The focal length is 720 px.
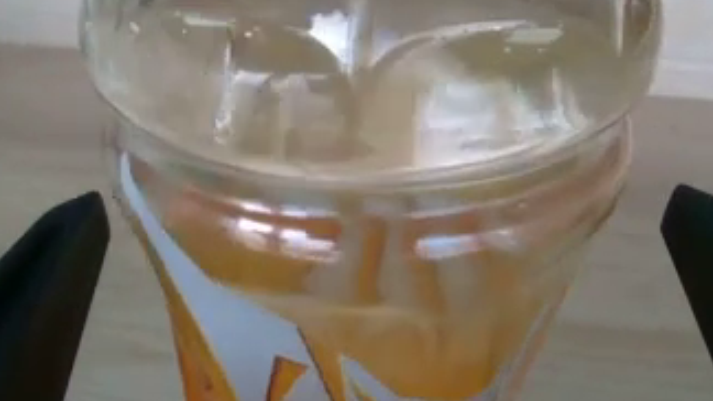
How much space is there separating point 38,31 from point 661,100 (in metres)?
0.41

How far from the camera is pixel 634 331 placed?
0.29 metres

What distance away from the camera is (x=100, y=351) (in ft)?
0.89

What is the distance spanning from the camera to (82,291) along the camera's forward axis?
106 millimetres

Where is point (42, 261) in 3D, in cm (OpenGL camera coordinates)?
(-4.3, -0.8, -9.7)

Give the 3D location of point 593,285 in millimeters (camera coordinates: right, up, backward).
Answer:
(101, -37, -309)

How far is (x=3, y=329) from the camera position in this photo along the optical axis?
8.6 centimetres

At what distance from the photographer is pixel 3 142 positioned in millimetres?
409

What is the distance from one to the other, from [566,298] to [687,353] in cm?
5.0

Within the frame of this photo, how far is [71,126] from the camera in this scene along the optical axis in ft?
1.39

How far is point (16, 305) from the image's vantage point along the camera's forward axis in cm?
9.0

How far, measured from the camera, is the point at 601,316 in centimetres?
29.3

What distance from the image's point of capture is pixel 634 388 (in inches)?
10.28

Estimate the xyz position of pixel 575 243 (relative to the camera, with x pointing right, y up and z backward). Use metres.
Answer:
(0.099, -0.020, -0.328)
